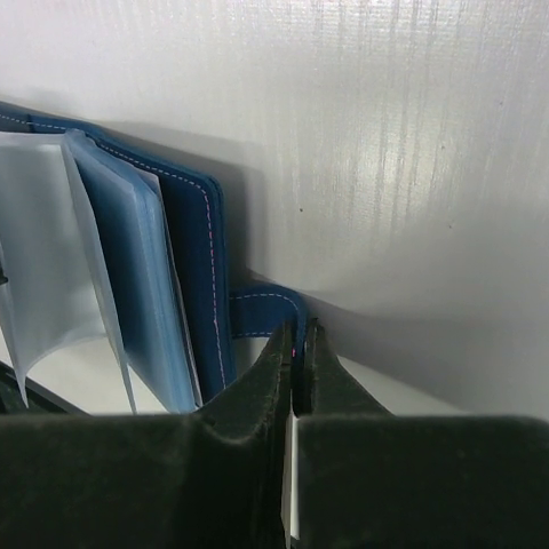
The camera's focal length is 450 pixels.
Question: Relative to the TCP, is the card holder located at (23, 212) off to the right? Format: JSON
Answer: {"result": false}

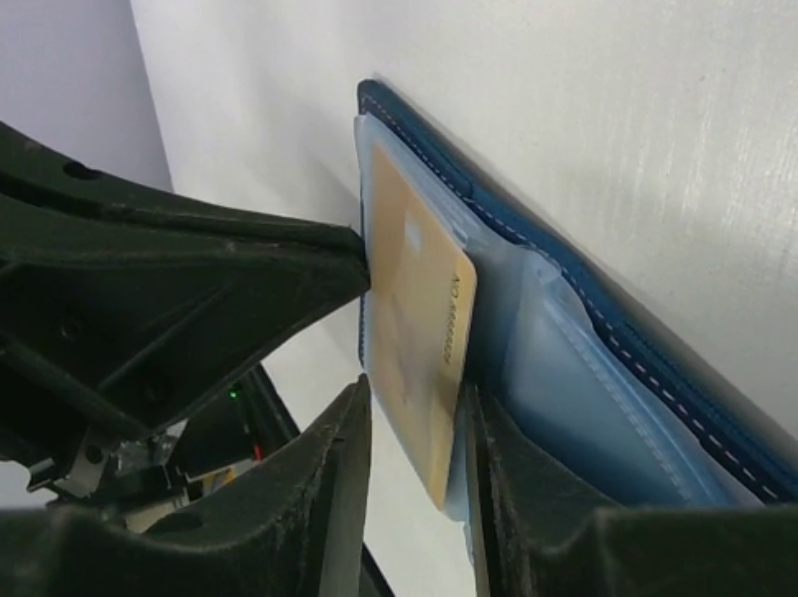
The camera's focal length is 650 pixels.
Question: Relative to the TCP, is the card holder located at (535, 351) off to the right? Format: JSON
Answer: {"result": true}

